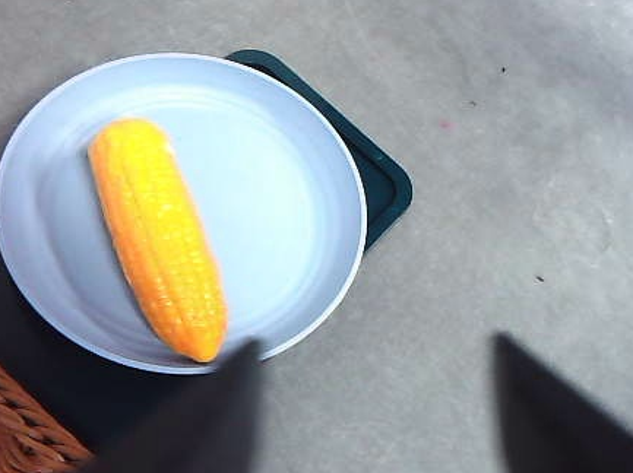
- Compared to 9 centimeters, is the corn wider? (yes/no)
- No
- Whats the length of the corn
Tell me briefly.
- It's 13.9 centimeters long.
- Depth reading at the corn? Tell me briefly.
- Roughly 34.4 centimeters from the viewpoint.
